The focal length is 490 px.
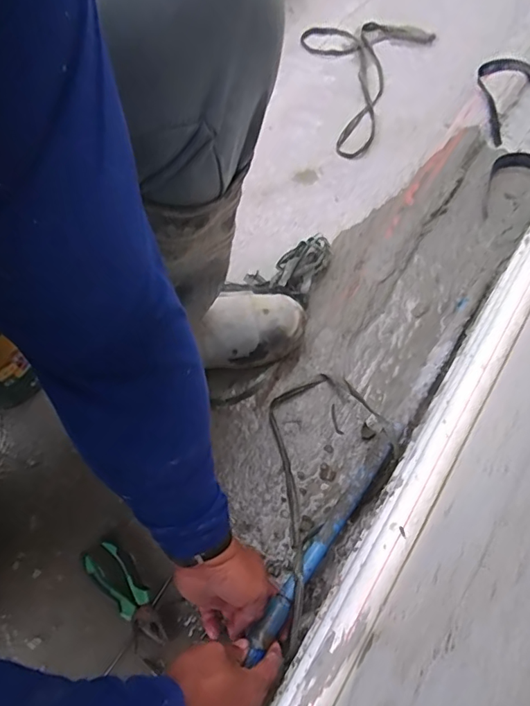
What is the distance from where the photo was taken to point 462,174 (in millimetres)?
884

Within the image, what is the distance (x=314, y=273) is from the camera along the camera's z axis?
2.595ft

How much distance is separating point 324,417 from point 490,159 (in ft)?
1.85

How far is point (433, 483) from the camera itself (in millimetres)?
379

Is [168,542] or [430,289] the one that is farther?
[430,289]

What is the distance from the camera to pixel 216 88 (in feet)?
1.22

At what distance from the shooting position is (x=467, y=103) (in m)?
0.97

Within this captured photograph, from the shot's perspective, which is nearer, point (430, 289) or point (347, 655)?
point (347, 655)

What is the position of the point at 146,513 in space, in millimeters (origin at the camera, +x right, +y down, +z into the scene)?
(-105, 144, 418)

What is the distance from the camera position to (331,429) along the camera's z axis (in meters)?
0.68

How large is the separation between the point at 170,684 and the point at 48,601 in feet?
0.88

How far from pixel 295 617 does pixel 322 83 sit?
0.96 meters

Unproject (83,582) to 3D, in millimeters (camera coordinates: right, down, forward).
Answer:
(-227, 288, 574)

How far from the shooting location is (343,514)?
56.8 cm

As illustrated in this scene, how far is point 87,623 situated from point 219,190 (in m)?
0.51

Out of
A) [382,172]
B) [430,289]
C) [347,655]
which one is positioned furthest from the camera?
[382,172]

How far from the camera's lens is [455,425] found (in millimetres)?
398

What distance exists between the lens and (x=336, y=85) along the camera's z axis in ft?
3.37

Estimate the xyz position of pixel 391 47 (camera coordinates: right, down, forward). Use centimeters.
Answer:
(24.7, -58.6, 107.5)

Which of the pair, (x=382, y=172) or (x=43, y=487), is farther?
(x=382, y=172)

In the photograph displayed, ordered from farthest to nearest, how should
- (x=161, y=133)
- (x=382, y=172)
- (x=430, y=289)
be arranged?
(x=382, y=172) > (x=430, y=289) > (x=161, y=133)

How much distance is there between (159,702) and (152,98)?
17.73 inches

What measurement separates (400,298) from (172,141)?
0.49m
